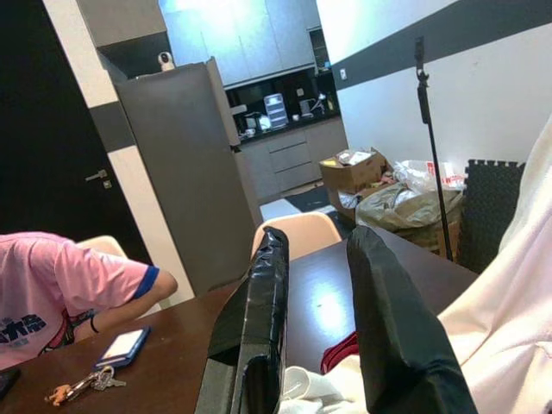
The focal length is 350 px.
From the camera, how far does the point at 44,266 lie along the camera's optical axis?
728mm

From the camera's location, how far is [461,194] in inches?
66.19

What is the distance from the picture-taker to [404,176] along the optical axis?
6.013 ft

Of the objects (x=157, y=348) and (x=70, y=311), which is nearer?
(x=157, y=348)

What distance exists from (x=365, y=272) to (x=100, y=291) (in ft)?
2.669

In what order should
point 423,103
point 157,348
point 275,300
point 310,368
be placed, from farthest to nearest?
point 423,103
point 157,348
point 310,368
point 275,300

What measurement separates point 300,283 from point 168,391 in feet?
0.922

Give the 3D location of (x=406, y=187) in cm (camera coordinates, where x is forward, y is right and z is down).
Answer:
(184.2, 67.0, -10.4)

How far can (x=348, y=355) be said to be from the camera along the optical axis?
1.258 ft

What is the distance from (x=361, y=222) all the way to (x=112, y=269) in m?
1.308

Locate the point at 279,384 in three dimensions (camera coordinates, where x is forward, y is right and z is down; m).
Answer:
(0.066, 0.000, 0.034)

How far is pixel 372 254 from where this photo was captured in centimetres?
8.4

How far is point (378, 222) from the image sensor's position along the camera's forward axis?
173.8 centimetres

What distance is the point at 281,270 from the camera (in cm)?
8.4

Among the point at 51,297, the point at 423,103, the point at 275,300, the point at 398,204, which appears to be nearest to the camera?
the point at 275,300

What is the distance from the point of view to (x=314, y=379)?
10.41 inches

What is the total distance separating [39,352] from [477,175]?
1698 millimetres

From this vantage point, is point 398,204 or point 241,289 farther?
point 398,204

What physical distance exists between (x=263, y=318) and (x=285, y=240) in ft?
0.133

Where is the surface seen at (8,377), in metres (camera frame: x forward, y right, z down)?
(0.590, -0.460, 0.287)

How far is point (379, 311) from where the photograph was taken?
0.070m

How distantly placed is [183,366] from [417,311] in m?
0.516

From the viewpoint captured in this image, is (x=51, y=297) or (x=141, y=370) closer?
(x=141, y=370)
